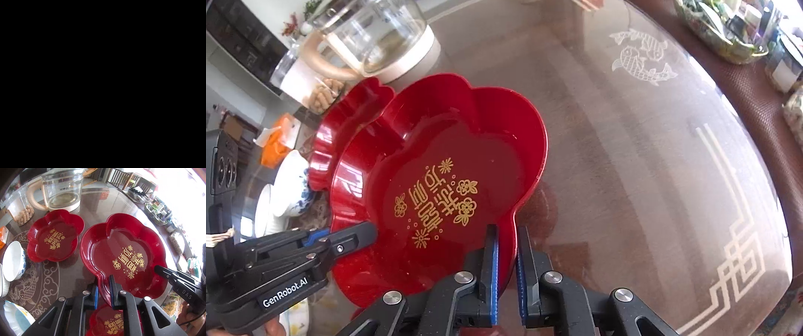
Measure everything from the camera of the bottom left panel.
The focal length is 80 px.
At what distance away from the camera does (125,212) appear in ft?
1.07

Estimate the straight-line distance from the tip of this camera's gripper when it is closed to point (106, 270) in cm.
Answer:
1.6

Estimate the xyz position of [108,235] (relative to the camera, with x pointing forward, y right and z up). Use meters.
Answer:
(0.156, 0.008, 0.043)

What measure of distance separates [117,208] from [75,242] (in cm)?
27.4

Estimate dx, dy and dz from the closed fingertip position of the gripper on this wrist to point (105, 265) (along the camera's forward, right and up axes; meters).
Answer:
(0.013, 0.002, 0.019)

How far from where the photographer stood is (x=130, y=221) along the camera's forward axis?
0.15 m

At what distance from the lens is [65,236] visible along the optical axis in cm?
20.8

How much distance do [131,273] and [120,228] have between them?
0.10 metres

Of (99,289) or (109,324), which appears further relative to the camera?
(109,324)

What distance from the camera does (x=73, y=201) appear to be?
22.6 centimetres

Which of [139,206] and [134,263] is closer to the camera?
[134,263]

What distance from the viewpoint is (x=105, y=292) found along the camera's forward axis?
4.17 inches

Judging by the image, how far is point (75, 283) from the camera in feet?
0.60

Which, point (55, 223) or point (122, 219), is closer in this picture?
point (122, 219)

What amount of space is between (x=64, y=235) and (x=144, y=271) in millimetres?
231

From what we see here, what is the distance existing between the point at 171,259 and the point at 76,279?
1.515 feet

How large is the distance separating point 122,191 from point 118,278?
2.673ft

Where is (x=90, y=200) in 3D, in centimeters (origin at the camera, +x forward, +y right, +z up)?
(30.1, -6.5, 26.6)

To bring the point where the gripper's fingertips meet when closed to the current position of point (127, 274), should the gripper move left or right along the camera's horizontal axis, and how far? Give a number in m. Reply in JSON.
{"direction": "right", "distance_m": 0.044}

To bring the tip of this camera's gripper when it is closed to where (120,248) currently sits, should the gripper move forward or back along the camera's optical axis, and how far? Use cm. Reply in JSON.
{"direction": "forward", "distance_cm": 2.7}

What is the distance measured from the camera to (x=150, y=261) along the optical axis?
0.16 m

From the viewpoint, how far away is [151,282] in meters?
0.14

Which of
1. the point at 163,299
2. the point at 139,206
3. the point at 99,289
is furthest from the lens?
the point at 139,206

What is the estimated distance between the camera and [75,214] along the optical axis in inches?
7.83

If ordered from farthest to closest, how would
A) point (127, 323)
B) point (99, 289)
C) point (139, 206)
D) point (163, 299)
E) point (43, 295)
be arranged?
point (139, 206)
point (163, 299)
point (43, 295)
point (99, 289)
point (127, 323)

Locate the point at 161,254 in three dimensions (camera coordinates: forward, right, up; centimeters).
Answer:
(14.5, 12.8, 0.4)

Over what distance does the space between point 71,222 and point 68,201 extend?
4.12 inches
